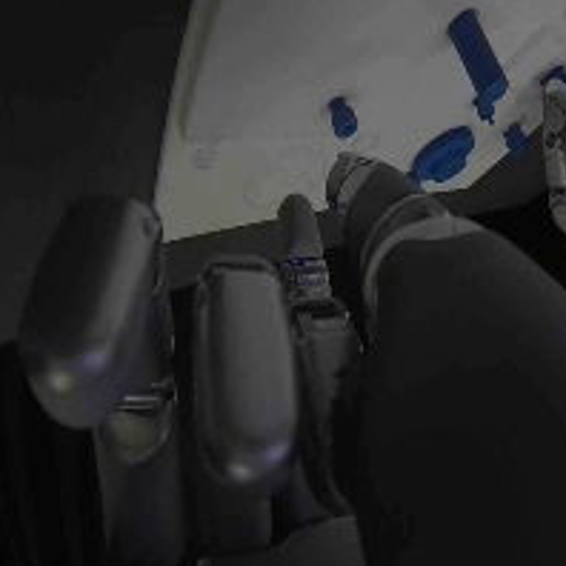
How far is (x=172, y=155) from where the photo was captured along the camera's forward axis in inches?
7.42

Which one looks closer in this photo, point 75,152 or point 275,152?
point 75,152

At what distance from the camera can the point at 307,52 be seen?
0.475 feet

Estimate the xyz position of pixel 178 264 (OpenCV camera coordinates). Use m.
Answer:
(-0.084, -0.012, 0.311)

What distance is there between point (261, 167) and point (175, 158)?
5.7cm

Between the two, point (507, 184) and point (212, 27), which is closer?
point (212, 27)

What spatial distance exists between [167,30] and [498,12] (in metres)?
0.154

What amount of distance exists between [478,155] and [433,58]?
8.54 inches

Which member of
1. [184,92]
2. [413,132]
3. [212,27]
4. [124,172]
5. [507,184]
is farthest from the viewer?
[507,184]

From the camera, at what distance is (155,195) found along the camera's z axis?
0.214m

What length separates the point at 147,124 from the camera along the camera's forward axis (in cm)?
17.3

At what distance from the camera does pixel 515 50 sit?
0.668 feet

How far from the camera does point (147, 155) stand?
0.624ft

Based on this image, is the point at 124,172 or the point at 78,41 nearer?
the point at 78,41

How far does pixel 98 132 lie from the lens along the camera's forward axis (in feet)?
0.538

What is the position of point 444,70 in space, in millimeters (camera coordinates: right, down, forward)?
(85, -97, 188)

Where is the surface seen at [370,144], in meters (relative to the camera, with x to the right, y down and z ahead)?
(0.056, -0.075, 0.247)

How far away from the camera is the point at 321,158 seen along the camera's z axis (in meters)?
0.248

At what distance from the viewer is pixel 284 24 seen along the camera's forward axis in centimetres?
12.9

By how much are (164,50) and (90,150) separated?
55 mm

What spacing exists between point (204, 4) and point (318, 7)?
0.132 feet

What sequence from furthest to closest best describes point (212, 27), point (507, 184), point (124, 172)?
point (507, 184)
point (124, 172)
point (212, 27)
